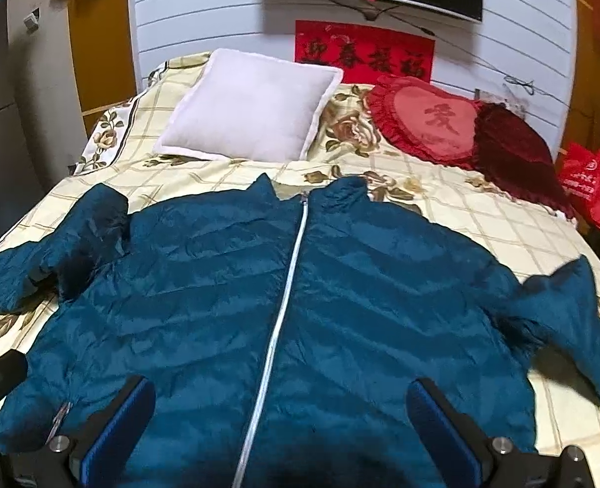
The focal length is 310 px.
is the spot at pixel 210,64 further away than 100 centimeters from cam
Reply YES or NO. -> NO
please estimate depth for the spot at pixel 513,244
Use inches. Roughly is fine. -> 19 inches
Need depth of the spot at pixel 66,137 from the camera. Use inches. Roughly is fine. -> 45 inches
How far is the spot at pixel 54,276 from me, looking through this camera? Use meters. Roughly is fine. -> 0.26 meters
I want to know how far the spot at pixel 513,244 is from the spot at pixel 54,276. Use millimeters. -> 718 millimeters
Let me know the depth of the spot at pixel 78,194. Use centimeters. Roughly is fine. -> 54 centimeters
